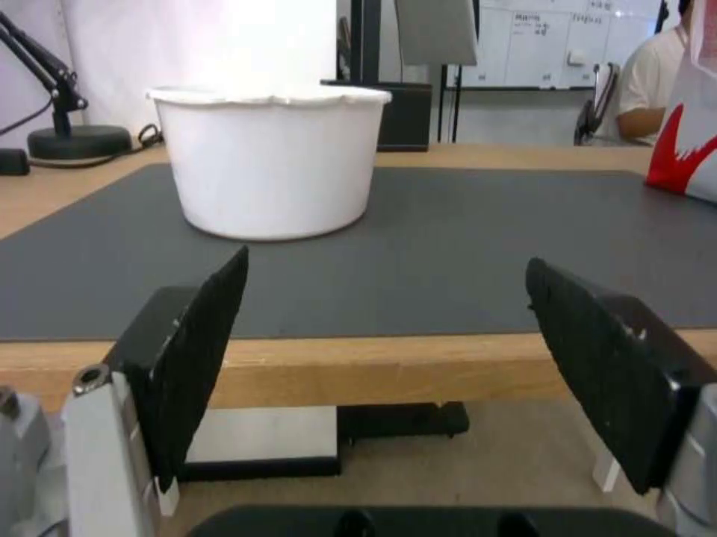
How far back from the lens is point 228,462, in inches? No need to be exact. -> 44 in
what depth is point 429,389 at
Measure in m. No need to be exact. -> 0.22 m
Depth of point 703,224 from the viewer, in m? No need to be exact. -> 0.40 m
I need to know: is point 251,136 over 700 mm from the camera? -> No
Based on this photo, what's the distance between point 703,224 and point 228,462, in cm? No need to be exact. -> 116 cm
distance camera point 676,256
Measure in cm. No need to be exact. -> 32 cm
